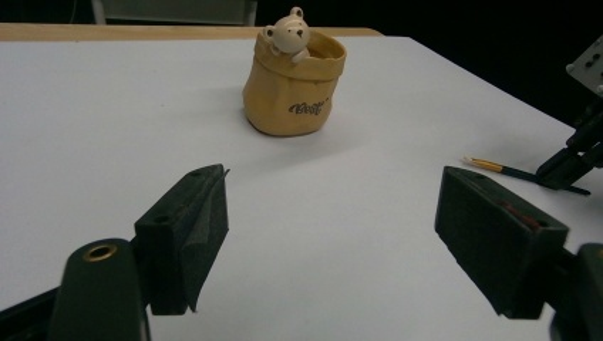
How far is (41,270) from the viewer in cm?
15.4

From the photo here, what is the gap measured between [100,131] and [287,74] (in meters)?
0.15

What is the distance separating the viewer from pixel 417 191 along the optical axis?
0.909ft

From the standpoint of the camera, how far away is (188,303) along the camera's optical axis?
71 mm

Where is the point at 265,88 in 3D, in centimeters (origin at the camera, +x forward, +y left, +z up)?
(25.9, 3.1, 6.9)

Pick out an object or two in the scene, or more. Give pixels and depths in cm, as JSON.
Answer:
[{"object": "pencil", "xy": [499, 169], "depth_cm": 32.8}, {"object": "pot", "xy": [295, 85], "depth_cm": 25.3}]

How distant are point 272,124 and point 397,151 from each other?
0.444 feet

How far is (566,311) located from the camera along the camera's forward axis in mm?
62

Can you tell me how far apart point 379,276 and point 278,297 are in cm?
6.9

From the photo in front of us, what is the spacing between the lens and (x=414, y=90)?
17.87 inches

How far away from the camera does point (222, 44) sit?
1.387 ft

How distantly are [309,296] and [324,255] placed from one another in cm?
3.2

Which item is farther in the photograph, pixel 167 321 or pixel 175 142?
pixel 175 142

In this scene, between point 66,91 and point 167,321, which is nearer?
point 167,321

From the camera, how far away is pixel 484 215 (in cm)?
7.7

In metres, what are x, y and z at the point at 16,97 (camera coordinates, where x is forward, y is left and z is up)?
(0.245, 0.228, 0.059)

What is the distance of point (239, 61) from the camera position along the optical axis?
39.4 centimetres
